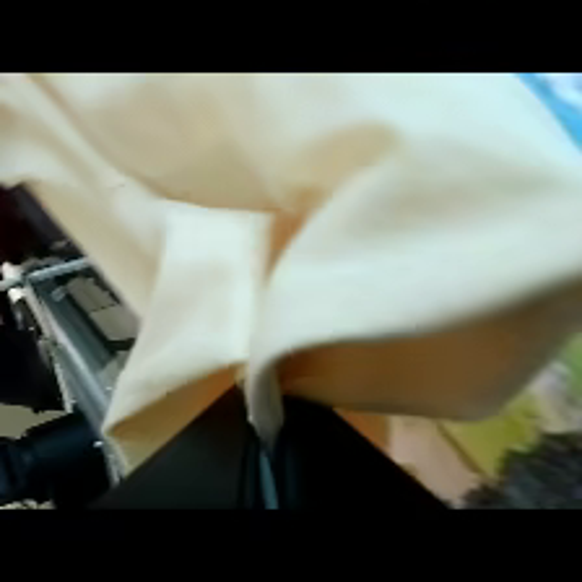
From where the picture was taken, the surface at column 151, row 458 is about 5 inches away.
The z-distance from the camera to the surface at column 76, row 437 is 30 inches.
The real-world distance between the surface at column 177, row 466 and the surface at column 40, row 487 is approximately 28 inches.
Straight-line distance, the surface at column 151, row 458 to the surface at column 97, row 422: 26 inches.
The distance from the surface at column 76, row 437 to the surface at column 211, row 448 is 27 inches.
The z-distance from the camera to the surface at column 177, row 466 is 4 inches.
